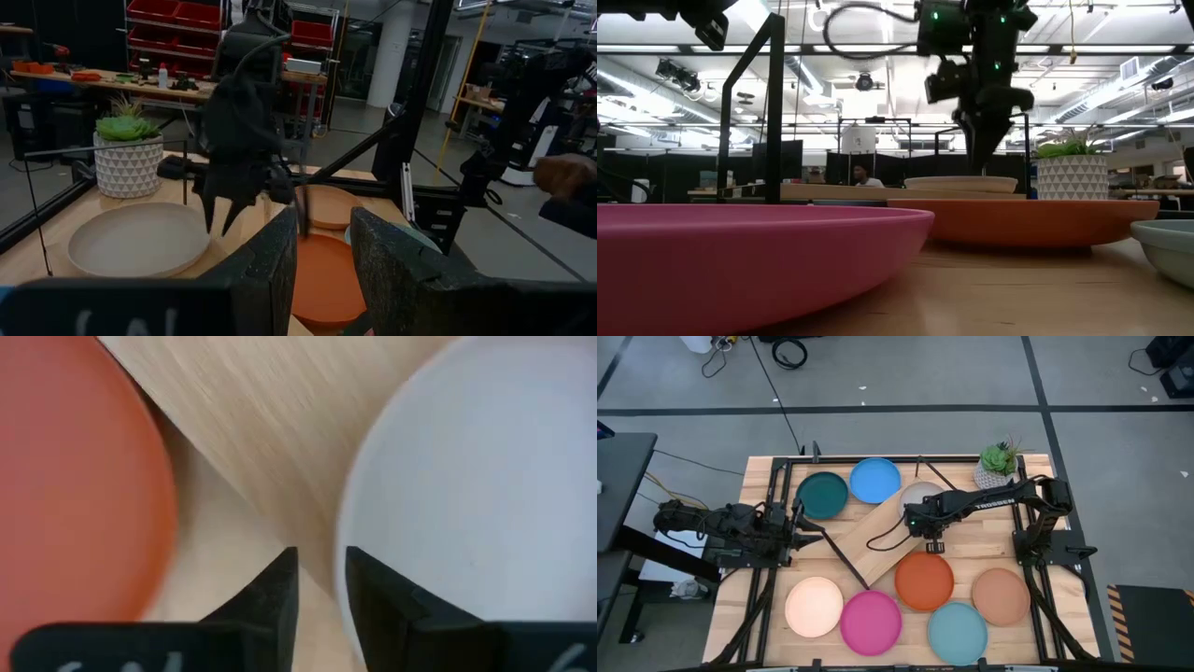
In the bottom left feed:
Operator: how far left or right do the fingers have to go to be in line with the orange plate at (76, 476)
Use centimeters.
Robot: To line the gripper up with the orange plate at (76, 476), it needs to move 12.4 centimeters to the left.
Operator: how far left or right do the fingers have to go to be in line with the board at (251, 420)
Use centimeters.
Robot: To line the gripper up with the board at (251, 420), it needs to move 2.9 centimeters to the left.
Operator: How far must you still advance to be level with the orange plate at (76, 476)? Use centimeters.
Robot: The approach-axis offset between the TCP and the orange plate at (76, 476) is 5.4 centimeters.
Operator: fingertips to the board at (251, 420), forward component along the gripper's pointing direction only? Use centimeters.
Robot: The gripper's remaining advance to be level with the board at (251, 420) is 3.5 centimeters.
